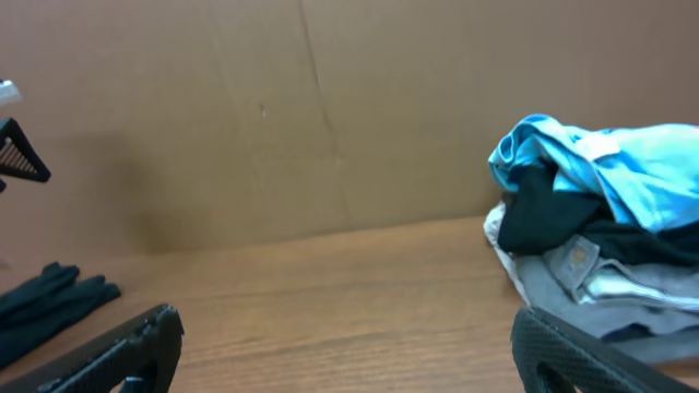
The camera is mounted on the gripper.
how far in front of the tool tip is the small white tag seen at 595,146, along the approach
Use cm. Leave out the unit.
27.6
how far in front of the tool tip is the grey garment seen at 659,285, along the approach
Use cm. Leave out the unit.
18.9
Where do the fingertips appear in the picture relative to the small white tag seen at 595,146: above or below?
Below.
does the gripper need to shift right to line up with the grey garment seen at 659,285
Yep.
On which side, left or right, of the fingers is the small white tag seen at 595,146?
right
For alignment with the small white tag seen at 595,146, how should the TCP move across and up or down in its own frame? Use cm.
right 25.2, down 3.3
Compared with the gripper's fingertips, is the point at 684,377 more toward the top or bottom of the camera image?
Bottom.
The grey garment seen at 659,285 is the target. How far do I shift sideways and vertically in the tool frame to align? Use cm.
right 28.5, down 13.8
